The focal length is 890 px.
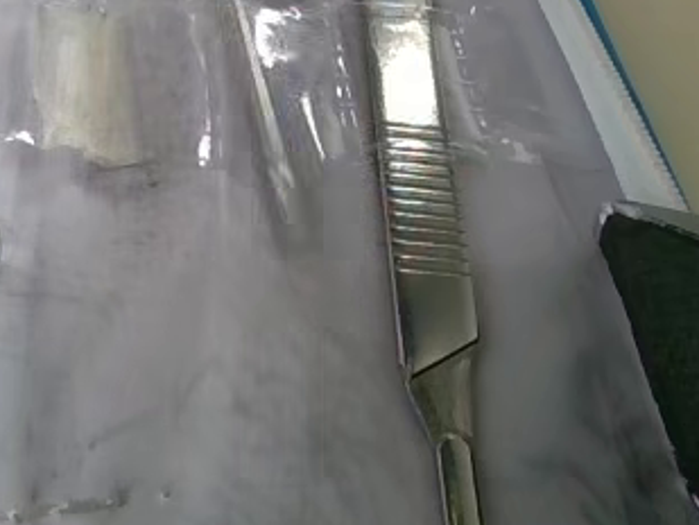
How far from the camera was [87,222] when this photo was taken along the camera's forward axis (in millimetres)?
106

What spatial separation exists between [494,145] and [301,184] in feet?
0.09

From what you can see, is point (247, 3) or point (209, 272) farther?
point (247, 3)

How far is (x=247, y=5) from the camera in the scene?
132 mm

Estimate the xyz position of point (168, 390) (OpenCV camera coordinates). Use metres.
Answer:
(-0.019, 0.014, 0.096)

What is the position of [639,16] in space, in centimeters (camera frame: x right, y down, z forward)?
(4.7, -4.0, 15.0)

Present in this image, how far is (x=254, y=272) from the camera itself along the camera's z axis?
0.11 meters

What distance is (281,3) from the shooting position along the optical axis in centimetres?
13.4

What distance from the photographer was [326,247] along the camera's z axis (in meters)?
0.11

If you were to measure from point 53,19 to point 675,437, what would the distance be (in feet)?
0.32

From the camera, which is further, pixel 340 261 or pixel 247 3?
pixel 247 3

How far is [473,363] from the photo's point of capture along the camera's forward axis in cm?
10.5

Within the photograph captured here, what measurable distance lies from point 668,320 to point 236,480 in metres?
0.04

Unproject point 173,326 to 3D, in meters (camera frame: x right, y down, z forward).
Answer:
(-0.020, 0.007, 0.100)

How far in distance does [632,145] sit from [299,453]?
2.49 inches

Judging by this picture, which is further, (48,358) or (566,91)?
(566,91)

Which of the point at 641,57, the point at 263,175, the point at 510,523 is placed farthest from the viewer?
the point at 641,57

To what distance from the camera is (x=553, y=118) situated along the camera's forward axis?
0.13 m

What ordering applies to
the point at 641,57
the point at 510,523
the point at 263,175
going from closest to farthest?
the point at 510,523 < the point at 263,175 < the point at 641,57

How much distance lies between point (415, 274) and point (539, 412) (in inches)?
0.78

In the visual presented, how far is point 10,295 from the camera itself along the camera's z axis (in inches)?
3.86

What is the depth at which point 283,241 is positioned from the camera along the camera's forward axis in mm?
110

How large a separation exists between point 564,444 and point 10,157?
73 mm
